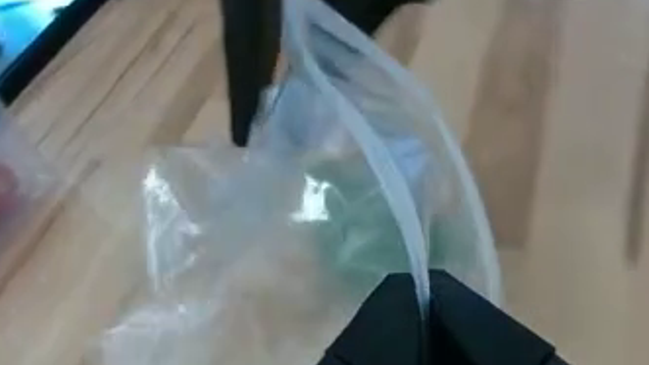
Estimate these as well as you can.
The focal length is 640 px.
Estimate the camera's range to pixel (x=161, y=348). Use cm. About 32.7 cm.
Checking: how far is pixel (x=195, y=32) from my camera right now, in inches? Looks like 24.1 in.
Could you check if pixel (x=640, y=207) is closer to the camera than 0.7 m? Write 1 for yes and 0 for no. 1
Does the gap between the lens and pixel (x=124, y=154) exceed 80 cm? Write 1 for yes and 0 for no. 0
